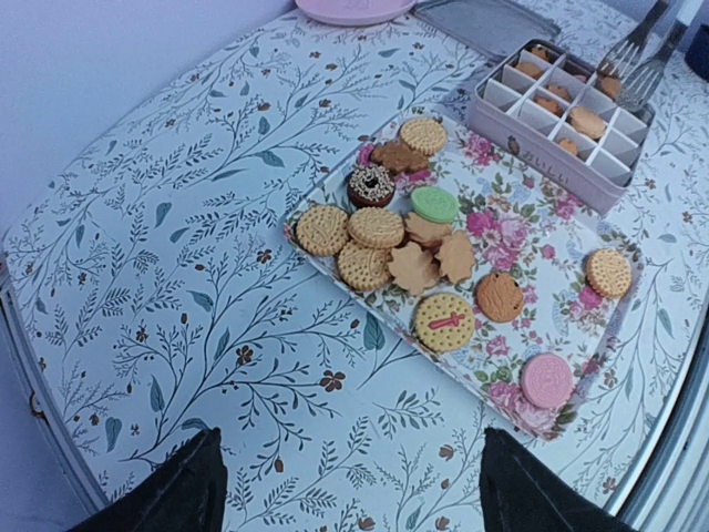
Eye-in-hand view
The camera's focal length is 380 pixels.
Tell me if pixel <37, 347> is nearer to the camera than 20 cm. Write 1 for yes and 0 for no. 0
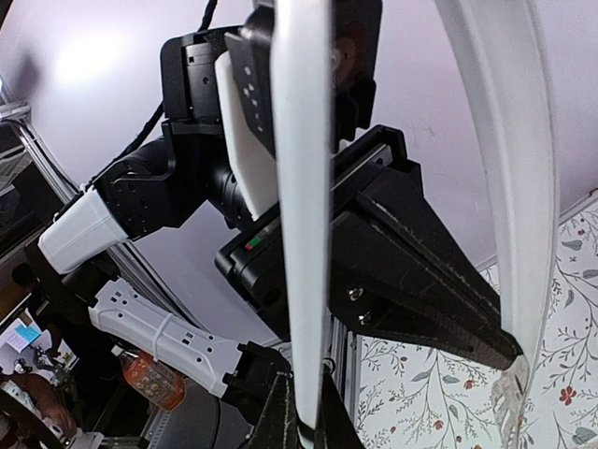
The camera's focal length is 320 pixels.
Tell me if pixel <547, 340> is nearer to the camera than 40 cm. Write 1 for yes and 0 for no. 1
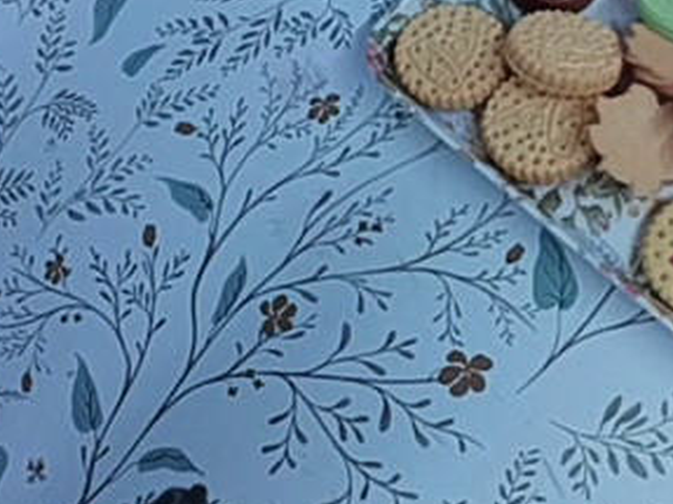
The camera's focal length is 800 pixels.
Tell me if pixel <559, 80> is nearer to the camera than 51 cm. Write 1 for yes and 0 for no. 1
